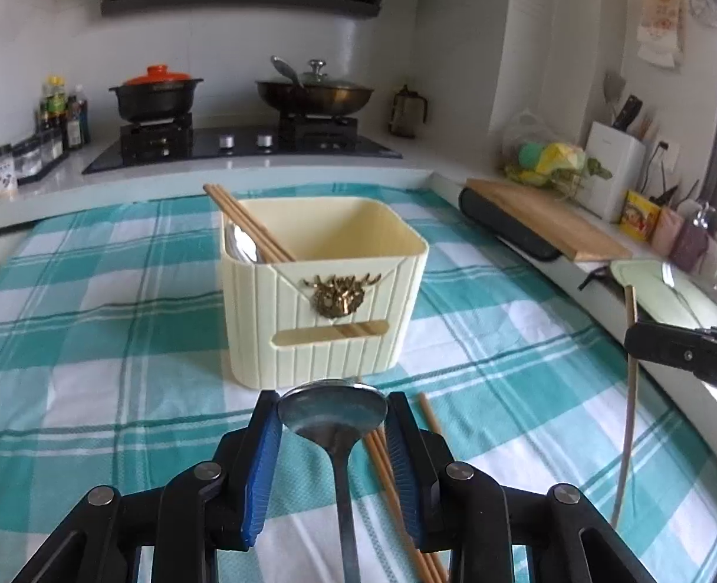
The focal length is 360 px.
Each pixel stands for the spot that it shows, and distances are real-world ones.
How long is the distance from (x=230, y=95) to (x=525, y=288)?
1.048 m

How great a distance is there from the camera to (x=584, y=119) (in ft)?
2.523

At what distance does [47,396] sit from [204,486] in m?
0.300

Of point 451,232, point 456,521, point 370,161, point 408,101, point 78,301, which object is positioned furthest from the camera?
point 408,101

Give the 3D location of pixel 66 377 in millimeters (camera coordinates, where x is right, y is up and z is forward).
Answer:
(-272, -78, 253)

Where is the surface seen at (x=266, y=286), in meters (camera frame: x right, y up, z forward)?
(-0.061, 0.004, 0.239)

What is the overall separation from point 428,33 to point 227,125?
765 mm

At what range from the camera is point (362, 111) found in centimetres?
121.3

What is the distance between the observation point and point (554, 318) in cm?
45.8

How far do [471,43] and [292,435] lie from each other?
1112mm

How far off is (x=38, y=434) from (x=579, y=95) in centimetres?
123.1

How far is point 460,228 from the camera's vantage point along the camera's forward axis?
2.214ft

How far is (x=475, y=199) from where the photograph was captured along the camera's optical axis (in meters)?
0.677

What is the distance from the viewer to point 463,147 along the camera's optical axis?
100.3cm

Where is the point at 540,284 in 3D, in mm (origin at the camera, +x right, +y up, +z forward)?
(291, 13, 530)

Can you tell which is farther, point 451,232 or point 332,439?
point 451,232

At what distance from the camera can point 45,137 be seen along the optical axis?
57.9 cm

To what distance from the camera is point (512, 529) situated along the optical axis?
0.206 ft

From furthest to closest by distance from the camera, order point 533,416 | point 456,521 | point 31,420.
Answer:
point 533,416, point 31,420, point 456,521

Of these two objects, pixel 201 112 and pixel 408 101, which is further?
pixel 408 101

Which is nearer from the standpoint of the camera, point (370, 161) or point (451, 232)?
point (451, 232)

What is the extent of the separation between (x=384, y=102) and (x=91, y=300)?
47.09 inches

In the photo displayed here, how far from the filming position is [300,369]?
295 millimetres
